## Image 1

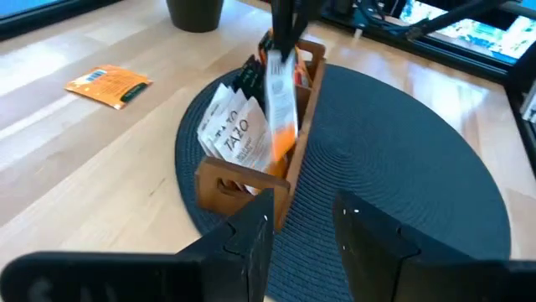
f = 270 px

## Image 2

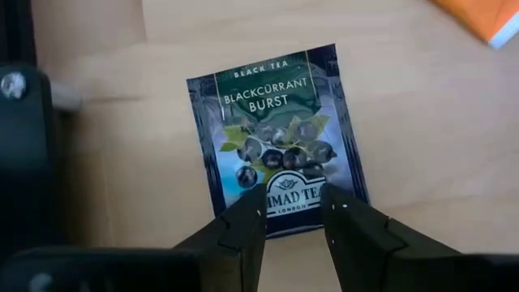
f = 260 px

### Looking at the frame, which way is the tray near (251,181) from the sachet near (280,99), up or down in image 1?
down

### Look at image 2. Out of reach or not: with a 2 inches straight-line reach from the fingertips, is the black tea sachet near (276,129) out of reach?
no

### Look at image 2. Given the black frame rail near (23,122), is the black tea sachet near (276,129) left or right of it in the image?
right

